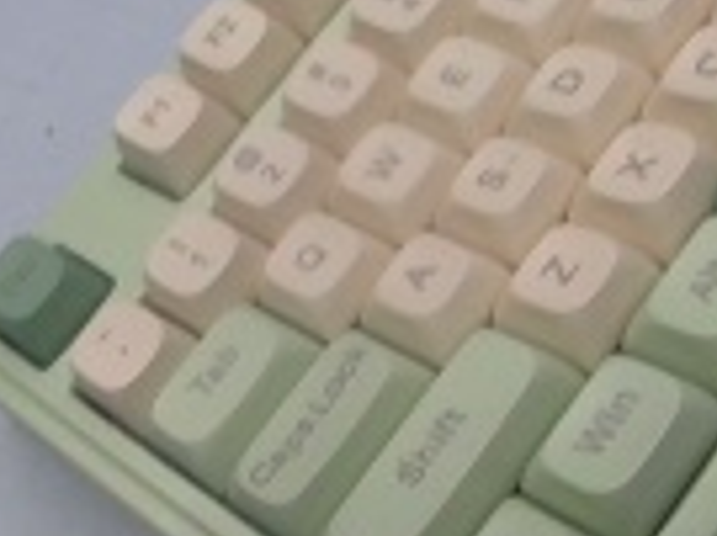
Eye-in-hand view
Operator: Pixel [539, 220] or pixel [2, 400], which one's closer?
Robot: pixel [539, 220]
Operator: Ranking pixel [331, 66] and pixel [448, 384] by distance from the camera, which comes out farther?
Robot: pixel [331, 66]
Operator: Would you say pixel [50, 368] lies more than 0.4 m from where the camera is?
Robot: nope
Operator: I want to know how far pixel [592, 214] is from the camera. Answer in m.
Robot: about 0.165 m
Operator: is pixel [560, 145] further away than 0.08 m from cam
Robot: yep
Operator: Distance from pixel [50, 368] to pixel [2, 400], in m?
Robot: about 0.011 m
